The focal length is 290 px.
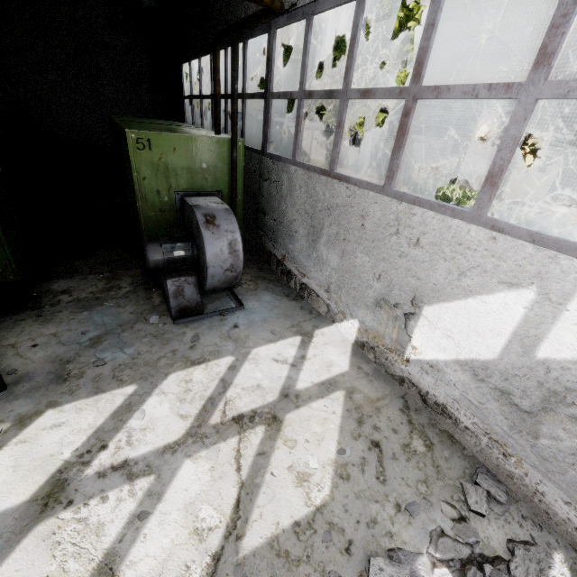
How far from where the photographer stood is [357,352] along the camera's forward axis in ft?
16.7

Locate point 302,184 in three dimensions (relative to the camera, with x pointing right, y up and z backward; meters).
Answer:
(0.28, 2.09, -5.79)

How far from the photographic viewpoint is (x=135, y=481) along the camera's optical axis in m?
2.97

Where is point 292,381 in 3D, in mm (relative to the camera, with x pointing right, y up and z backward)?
(61, -1404, -4340)

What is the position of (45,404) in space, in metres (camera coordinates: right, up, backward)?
(-3.04, -1.45, -3.61)

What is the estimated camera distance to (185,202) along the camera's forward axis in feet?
17.5

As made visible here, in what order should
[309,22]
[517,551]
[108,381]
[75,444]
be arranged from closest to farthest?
[517,551], [75,444], [108,381], [309,22]

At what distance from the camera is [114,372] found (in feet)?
13.6

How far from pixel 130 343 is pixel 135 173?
2873 mm

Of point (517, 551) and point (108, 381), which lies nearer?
point (517, 551)

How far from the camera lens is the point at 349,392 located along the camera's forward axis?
14.0 feet

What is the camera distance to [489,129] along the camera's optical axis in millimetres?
22188

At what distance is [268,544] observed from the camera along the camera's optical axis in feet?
8.67

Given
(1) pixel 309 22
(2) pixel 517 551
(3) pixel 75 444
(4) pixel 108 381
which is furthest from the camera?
(1) pixel 309 22

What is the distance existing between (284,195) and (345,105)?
90.9 inches

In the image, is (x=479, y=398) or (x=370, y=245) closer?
(x=479, y=398)

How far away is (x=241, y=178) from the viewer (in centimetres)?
591

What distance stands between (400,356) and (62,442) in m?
4.44

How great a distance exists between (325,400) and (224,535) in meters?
1.93

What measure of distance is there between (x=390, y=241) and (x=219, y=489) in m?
3.72

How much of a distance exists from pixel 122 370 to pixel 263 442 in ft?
7.62

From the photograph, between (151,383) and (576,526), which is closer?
(576,526)

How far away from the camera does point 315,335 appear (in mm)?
5355
